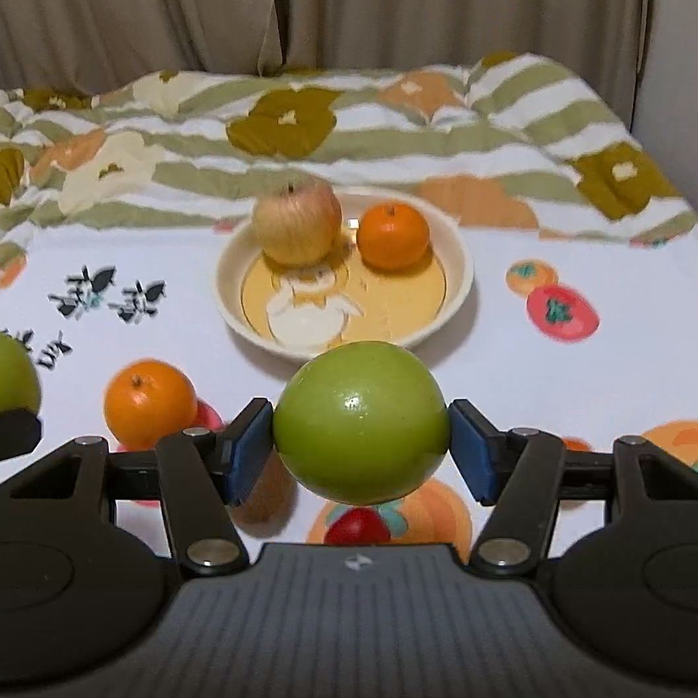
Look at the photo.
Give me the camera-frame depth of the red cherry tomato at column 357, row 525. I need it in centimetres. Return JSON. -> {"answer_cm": 23.4}
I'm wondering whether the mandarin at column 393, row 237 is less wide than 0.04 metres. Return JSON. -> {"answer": false}
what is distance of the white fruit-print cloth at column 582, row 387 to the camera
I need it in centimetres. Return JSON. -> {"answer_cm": 31.4}
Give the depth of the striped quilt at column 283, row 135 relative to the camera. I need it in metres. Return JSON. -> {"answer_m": 0.982}
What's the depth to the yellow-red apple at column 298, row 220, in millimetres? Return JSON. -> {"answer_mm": 371}
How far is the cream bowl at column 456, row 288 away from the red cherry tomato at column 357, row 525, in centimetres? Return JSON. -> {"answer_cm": 19.1}
